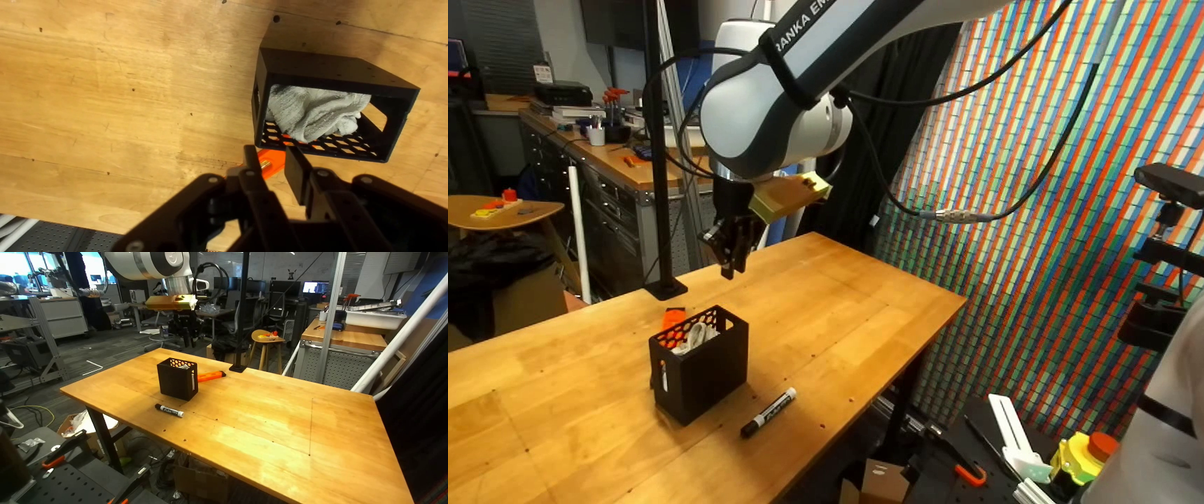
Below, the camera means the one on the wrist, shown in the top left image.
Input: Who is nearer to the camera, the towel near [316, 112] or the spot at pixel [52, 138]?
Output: the towel near [316, 112]
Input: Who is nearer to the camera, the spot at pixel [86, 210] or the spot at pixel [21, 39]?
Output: the spot at pixel [21, 39]
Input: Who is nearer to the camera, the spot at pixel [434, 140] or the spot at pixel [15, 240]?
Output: the spot at pixel [434, 140]
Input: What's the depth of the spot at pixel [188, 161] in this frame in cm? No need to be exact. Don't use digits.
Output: forty-four centimetres
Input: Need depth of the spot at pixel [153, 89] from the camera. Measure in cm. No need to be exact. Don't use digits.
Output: thirty-eight centimetres
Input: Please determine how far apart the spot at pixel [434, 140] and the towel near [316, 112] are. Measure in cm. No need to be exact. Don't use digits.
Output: twenty-five centimetres
